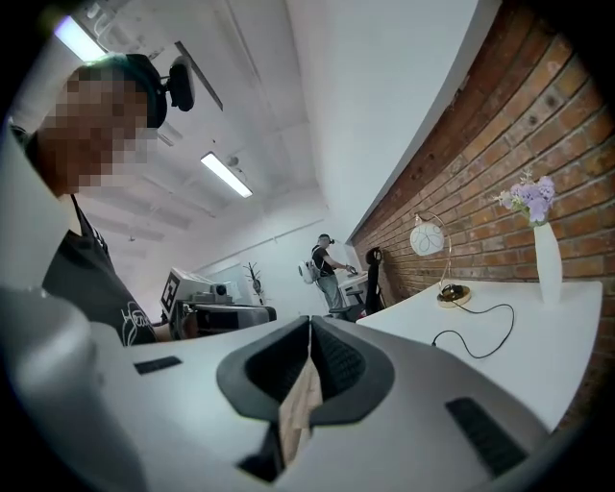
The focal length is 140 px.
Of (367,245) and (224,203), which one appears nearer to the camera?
(367,245)

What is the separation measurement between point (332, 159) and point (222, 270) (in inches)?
135.73

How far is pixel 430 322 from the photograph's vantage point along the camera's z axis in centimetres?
41.1

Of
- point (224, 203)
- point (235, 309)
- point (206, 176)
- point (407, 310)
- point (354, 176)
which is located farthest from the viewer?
point (224, 203)

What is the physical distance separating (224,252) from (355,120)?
3.734 meters

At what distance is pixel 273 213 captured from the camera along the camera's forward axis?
3.404m

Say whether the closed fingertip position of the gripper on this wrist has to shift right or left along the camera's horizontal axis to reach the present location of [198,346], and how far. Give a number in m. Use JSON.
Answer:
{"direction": "left", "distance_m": 0.040}

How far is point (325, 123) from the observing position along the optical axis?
4.174 feet

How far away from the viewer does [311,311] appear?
2.942m

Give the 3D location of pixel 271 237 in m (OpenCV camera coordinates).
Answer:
(-0.870, -0.180, 3.305)

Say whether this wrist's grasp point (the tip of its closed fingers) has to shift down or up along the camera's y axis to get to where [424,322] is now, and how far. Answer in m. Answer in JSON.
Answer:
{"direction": "down", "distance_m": 0.241}

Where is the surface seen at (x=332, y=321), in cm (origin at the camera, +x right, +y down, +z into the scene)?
(1.7, 5.7, 10.1)

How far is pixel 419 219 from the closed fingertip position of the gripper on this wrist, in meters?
0.616

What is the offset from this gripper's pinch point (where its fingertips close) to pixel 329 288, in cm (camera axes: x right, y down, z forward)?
(32.5, 63.3, 213.9)

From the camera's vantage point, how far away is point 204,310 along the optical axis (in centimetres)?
14.5

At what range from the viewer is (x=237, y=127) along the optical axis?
5.187 feet

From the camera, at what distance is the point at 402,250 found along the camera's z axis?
1.136 m

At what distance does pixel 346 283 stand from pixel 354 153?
1821mm

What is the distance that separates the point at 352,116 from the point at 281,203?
9.281 feet

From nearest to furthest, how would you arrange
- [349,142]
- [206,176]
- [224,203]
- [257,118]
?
[349,142] → [257,118] → [206,176] → [224,203]

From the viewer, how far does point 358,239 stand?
7.927 ft

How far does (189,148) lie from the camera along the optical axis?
1556 mm

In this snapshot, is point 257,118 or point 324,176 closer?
point 257,118

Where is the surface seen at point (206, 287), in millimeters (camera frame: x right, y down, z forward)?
(-162, 67, 197)

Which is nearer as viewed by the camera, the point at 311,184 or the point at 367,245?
the point at 367,245

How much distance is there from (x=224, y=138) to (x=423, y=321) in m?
2.784

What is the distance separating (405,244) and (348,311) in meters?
0.855
